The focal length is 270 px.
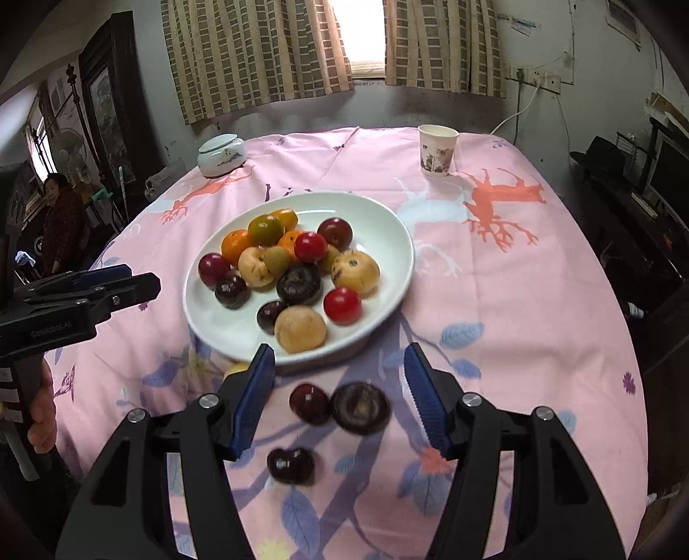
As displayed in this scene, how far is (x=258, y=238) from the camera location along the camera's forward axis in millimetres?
286

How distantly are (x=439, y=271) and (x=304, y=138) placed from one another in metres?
0.577

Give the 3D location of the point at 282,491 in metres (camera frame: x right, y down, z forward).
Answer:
(-0.043, 0.154, 0.146)

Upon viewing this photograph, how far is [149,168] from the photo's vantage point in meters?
1.293

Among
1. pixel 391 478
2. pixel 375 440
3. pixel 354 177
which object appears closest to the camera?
pixel 391 478

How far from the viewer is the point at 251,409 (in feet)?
0.269

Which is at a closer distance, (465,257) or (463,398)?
(463,398)

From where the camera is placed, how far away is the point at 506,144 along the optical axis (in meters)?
0.507

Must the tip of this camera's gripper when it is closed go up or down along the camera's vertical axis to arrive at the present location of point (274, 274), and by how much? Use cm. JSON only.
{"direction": "up", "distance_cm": 4.4}

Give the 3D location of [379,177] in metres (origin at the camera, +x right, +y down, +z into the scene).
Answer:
(0.068, -0.186, 0.445)

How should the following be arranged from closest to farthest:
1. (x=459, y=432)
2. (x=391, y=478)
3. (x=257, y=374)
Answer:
1. (x=459, y=432)
2. (x=257, y=374)
3. (x=391, y=478)

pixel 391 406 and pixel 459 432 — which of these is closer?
pixel 459 432

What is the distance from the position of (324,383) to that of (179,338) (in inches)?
6.97

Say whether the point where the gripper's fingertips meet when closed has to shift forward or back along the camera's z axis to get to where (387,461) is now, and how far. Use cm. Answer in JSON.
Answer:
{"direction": "forward", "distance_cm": 2.7}

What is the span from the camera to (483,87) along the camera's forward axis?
26.57 inches

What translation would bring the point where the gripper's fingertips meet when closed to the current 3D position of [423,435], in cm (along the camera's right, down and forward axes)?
(5.9, 7.7, 3.6)

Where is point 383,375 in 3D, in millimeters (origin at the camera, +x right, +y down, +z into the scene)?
(35, 77, 206)

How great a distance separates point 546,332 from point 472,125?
1075 millimetres

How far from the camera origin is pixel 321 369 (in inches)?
8.52

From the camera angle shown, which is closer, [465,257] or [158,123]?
[465,257]

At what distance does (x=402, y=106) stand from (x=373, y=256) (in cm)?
99.3

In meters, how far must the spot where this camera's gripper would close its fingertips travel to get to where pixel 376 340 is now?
0.107

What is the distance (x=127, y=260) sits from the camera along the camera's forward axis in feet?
1.259

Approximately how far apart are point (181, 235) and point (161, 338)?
0.733 feet

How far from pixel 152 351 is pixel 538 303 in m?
0.424

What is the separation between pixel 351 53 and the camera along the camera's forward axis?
2.687 feet

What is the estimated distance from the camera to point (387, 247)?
0.289 m
